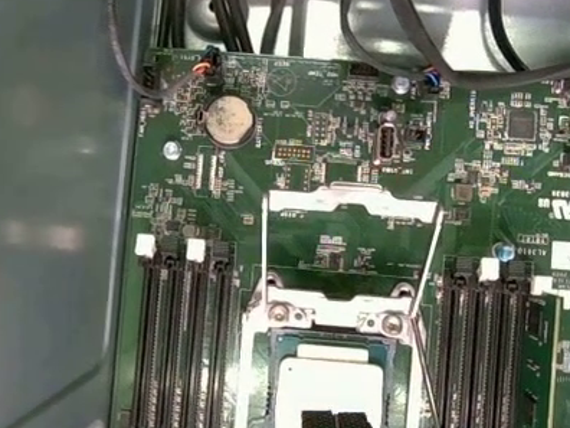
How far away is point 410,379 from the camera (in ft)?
0.775

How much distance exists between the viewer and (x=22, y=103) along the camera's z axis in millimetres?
154

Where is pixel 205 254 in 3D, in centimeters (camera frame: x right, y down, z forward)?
(-3.2, 1.6, 23.0)

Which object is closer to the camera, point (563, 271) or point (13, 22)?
point (13, 22)

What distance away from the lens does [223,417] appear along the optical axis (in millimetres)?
240

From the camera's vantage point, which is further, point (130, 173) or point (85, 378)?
point (130, 173)

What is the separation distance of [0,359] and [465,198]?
178 millimetres

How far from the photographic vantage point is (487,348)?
23.3 cm

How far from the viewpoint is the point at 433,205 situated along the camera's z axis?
23.6 centimetres

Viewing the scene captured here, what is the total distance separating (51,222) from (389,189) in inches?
5.20

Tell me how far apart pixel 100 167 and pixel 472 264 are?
0.490ft

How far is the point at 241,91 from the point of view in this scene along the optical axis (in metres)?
0.243

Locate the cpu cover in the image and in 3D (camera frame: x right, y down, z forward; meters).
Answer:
(328,317), at (0.018, 0.042, 0.232)

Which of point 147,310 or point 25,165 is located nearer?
point 25,165

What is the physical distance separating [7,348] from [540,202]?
0.204m

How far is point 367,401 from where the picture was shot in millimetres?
231

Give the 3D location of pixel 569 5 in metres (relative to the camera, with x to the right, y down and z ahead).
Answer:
(0.128, -0.094, 0.250)

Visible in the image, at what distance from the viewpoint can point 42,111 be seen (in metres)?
0.167
